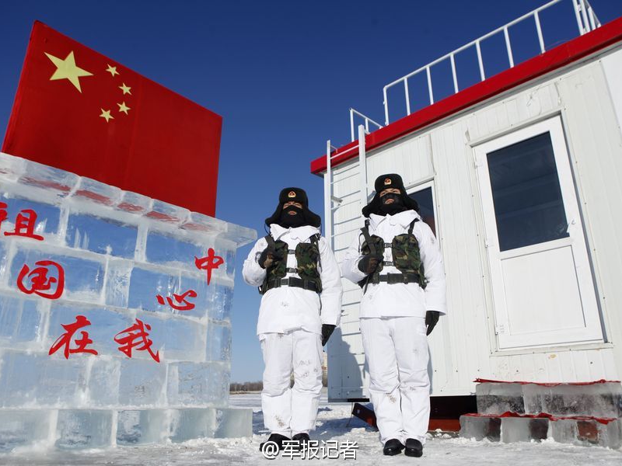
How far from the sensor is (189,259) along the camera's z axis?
411 cm

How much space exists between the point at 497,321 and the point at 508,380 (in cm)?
56

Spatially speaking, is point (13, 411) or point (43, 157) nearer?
point (13, 411)

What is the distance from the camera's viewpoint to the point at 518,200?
4.71 metres

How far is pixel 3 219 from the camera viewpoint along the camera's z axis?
3108mm

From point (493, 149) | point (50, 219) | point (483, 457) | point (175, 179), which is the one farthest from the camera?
point (493, 149)

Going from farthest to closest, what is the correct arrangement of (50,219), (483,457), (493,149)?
(493,149)
(50,219)
(483,457)

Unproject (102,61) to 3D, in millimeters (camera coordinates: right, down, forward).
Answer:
(-1867, -1533, 4063)

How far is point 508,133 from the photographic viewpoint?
495 cm

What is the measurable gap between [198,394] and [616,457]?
9.89 ft

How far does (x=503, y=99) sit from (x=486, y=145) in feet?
1.75

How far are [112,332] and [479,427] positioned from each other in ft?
9.86

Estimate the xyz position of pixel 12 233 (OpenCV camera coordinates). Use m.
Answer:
(-2.05, 0.00, 3.12)

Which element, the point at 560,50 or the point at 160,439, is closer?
the point at 160,439

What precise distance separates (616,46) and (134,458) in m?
5.32

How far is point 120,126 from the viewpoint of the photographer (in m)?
4.00

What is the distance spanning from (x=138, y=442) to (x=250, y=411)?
3.16ft

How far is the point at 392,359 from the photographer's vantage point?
3294 mm

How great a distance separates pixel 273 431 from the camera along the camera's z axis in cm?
329

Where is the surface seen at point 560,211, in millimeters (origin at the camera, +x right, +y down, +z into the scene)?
(2430, -208, 4438)

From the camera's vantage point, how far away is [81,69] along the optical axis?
386 cm

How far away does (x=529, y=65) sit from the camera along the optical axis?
192 inches
